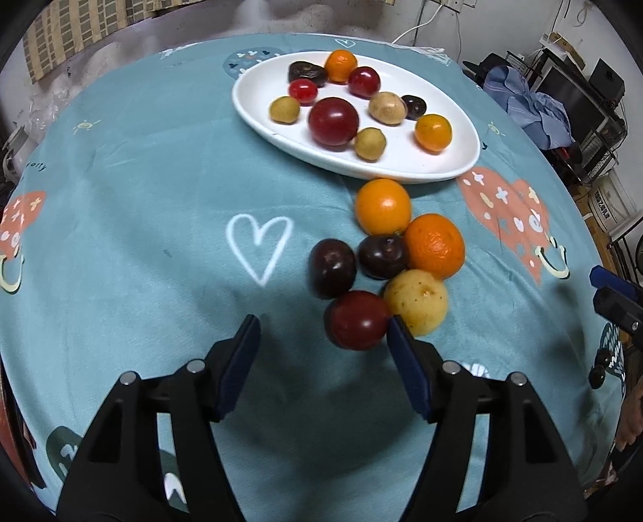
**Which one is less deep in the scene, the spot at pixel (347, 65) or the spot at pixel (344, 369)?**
Going with the spot at pixel (344, 369).

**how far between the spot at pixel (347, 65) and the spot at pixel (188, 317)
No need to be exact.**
Roughly 30 centimetres.

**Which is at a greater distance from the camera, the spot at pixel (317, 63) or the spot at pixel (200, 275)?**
That's the spot at pixel (317, 63).

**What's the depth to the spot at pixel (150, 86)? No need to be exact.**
Estimated at 23 centimetres.

